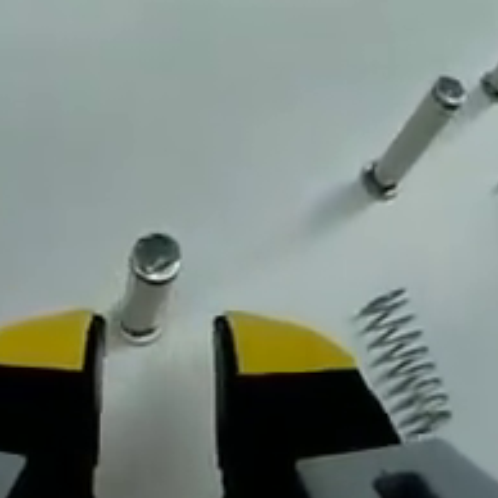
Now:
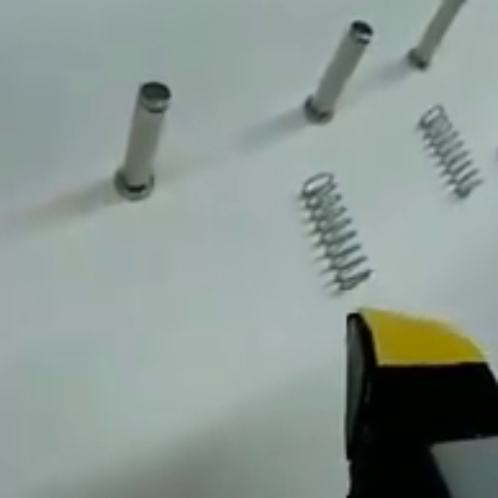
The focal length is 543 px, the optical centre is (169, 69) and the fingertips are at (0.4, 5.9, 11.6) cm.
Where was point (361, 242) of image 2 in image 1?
[437, 375]
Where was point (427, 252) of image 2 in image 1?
out of view
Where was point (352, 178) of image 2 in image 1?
[427, 269]
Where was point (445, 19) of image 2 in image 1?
out of view
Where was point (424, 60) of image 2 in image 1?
out of view
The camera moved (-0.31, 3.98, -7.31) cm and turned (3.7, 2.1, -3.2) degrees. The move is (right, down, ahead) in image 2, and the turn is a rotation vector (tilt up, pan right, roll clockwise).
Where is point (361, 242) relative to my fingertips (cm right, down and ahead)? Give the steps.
Match in image 1: (437, 375)
Lens distortion: too large to triangulate
Depth ≈ 22.5 cm
Right of the camera ≈ 8.7 cm
Down from the camera ≈ 7.8 cm
From the fingertips = (right, down, depth) - fingertips = (8.7, 7.8, 22.5) - (0.4, 5.9, 11.6) = (8.3, 1.9, 10.9) cm
Between the fingers? no
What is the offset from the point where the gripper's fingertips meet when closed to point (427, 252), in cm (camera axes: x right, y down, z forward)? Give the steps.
Match in image 1: out of view, so can't triangulate
Depth ≈ 22.4 cm
Right of the camera ≈ 12.1 cm
Down from the camera ≈ 8.6 cm
From the fingertips = (right, down, depth) - fingertips = (12.1, 8.6, 22.4) - (0.4, 5.9, 11.6) = (11.7, 2.7, 10.8) cm
Between the fingers? no
